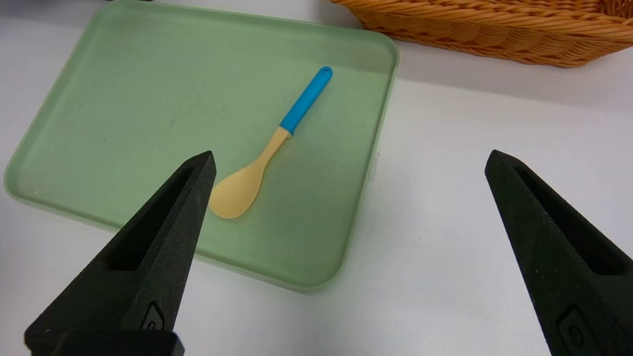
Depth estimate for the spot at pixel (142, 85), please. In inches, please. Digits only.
16.1
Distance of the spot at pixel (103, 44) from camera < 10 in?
No.
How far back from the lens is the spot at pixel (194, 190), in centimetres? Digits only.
10.0
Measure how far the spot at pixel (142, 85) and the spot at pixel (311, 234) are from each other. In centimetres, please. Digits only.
26.6
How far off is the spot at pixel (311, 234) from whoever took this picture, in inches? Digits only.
12.6
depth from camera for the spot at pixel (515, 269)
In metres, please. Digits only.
0.286
